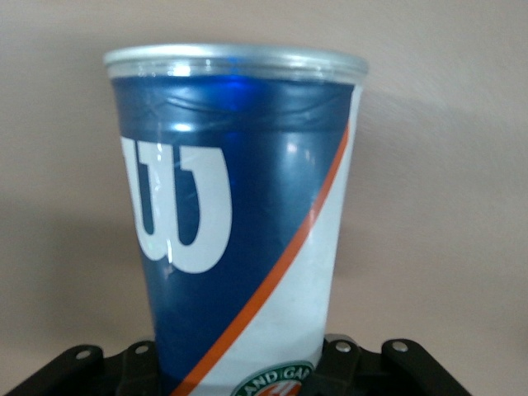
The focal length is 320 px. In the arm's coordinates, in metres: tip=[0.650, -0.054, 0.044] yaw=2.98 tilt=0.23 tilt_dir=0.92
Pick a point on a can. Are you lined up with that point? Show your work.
Can: at (237, 132)
Where the gripper would land: (256, 268)
Gap right in the picture ≈ 0.009 m (as if seen from straight overhead; perspective puts the point's pixel left of the landing spot)
Gap up in the picture ≈ 0.099 m
Picture right, in the arm's axes = (cos(yaw), sin(yaw)) = (cos(2.98), sin(2.98)) = (-0.987, 0.161)
Picture up, in the arm's axes = (-sin(yaw), cos(yaw)) = (-0.161, -0.987)
Move = gap right * picture right + gap up * picture up = 0.009 * (-0.987, 0.161) + 0.099 * (-0.161, -0.987) = (-0.025, -0.096) m
Target = tip + move = (0.650, -0.054) + (-0.025, -0.096) = (0.625, -0.150) m
Distance to move = sqrt((-0.025)^2 + (-0.096)^2) = 0.099 m
Lined up (within 0.02 m)? 0.099 >= 0.02, so no
